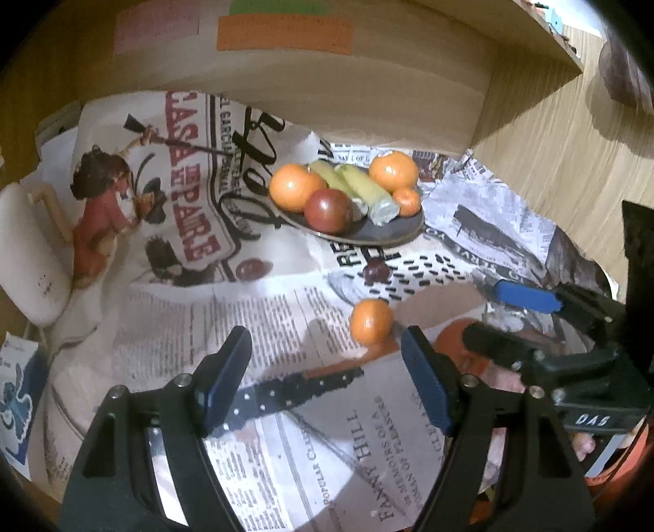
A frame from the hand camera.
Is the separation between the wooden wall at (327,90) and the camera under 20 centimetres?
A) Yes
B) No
B)
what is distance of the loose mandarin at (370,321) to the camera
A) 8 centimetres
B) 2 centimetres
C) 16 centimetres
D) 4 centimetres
C)
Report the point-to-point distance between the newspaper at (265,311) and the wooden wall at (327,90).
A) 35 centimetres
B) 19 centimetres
A)
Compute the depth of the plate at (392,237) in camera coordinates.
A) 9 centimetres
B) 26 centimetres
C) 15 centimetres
B)
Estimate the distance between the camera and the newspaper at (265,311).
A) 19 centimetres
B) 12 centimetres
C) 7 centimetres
A)
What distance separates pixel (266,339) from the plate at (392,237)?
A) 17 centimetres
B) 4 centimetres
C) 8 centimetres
A)
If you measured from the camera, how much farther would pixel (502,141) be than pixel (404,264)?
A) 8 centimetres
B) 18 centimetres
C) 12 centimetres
C)
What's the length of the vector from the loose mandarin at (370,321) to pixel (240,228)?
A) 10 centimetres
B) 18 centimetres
B)
